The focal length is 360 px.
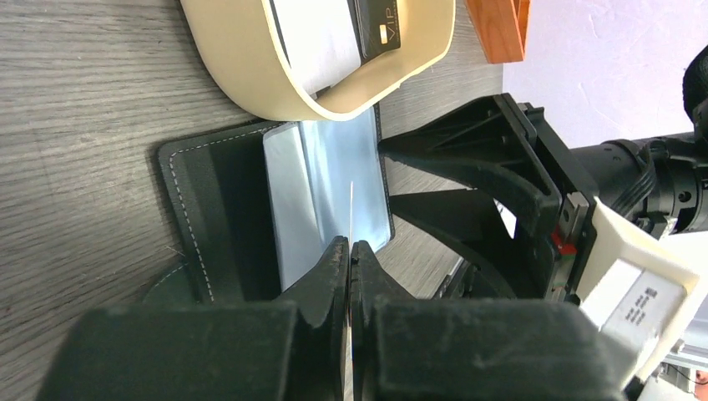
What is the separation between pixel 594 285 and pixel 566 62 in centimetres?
56.3

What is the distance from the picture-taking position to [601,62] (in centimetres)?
57.8

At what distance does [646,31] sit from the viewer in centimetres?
54.0

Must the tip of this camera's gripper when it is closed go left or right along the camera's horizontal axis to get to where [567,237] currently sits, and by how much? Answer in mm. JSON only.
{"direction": "right", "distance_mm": 106}

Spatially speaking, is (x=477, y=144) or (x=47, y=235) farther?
(x=477, y=144)

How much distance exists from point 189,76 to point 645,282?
0.19m

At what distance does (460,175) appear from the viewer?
198 millimetres

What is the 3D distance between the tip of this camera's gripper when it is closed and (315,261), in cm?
4.5

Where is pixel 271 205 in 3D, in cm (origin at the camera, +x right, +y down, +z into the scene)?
(-3.7, 0.1, 16.5)

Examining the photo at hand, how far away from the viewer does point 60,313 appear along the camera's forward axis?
4.02 inches

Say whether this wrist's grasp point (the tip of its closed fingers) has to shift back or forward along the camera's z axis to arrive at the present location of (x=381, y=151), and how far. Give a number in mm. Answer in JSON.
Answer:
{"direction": "forward", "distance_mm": 86}

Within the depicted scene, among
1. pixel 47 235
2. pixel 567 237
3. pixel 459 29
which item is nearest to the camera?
pixel 47 235

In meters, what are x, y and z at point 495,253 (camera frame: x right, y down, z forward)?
(0.088, 0.031, 0.223)

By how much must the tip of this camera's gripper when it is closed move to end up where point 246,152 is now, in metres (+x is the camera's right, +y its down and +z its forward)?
(-0.043, -0.039, 0.003)

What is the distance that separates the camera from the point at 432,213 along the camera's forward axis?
0.26 metres

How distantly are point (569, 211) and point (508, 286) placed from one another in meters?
0.06

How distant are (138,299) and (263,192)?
64mm

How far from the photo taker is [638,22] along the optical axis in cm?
54.0

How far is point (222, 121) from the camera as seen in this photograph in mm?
144

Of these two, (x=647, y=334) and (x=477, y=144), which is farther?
(x=477, y=144)

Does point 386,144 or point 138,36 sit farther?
point 386,144

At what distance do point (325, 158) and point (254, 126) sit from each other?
48 millimetres

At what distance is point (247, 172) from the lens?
0.15 meters

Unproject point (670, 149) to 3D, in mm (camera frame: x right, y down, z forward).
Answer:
(165, -28, 186)

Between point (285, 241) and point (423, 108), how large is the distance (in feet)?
0.69

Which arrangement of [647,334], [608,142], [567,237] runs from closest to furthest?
1. [647,334]
2. [567,237]
3. [608,142]

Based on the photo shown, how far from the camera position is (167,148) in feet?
0.41
